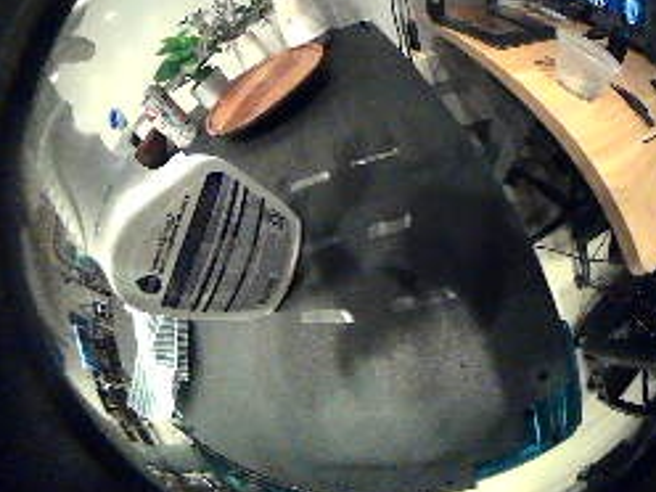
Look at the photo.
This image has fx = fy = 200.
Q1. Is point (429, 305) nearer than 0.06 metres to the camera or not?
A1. no

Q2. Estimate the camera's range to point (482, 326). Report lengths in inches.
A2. around 4.6 inches

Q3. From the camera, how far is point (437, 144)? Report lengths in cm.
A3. around 16.1 centimetres

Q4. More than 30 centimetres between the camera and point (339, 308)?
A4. no

